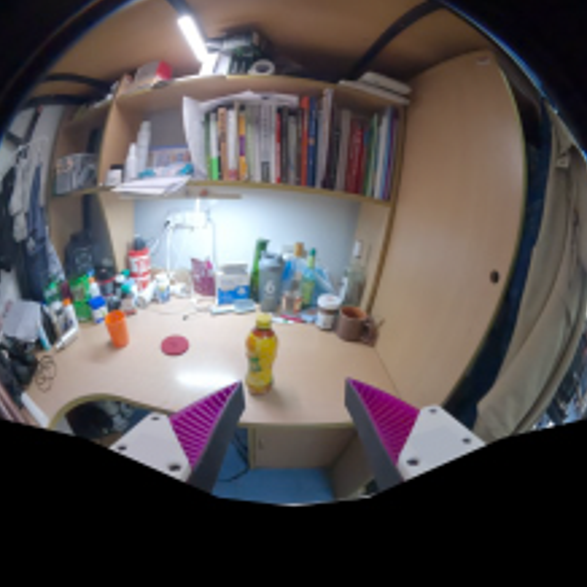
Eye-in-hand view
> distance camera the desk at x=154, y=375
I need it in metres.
About 0.506 m.
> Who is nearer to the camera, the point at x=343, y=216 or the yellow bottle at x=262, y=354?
The yellow bottle at x=262, y=354.
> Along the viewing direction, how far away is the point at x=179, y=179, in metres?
About 0.549 m.
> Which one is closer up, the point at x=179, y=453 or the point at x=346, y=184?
The point at x=179, y=453.
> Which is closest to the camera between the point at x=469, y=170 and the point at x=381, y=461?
The point at x=381, y=461.
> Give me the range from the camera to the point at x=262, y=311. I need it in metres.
About 0.890 m.
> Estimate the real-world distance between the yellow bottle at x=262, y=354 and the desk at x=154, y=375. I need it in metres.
About 0.315 m.
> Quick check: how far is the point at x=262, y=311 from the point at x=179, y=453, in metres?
About 0.827 m.
